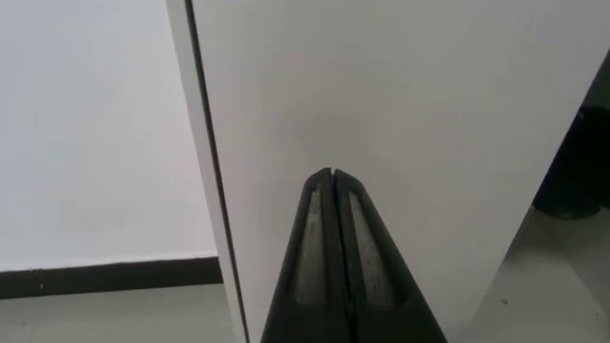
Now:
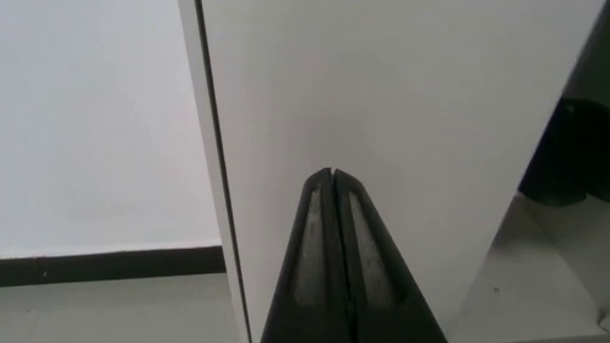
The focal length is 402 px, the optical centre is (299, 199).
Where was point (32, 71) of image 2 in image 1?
[26, 81]
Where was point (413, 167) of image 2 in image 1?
[422, 184]
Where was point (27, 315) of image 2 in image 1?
[23, 328]
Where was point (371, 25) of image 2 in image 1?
[379, 38]
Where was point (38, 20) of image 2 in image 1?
[31, 29]
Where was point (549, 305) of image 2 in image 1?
[559, 318]
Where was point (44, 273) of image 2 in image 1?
[41, 285]
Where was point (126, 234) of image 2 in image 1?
[124, 245]
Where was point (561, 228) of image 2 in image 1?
[570, 237]
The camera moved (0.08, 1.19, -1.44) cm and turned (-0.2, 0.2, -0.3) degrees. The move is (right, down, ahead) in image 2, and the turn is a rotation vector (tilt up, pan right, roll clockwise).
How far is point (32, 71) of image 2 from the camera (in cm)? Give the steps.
Same point in image 1: (26, 81)
Lens distortion: small
Corrected for the turn = (26, 81) rotated by (0.2, -0.2, 0.3) degrees = (24, 78)
Shift in x = 24 - 32 = -8 px, too small to triangulate
Depth by eye ≈ 46.3 cm
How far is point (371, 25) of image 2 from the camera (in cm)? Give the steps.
Same point in image 1: (379, 38)
Lens distortion: small
Corrected for the turn = (379, 38) rotated by (0.2, -0.2, 0.3) degrees = (378, 37)
Shift in y = 37 - 25 = 12 px
Pixels from centre = 37 - 199 = -162 px
Depth = (focal length × move down - pixels from centre × move ahead) / shift = (402 × 1.19 - (-162) × (-1.44)) / 12 = (478.38 - 233.28) / 12 = 245.1 / 12 = 20.4 cm
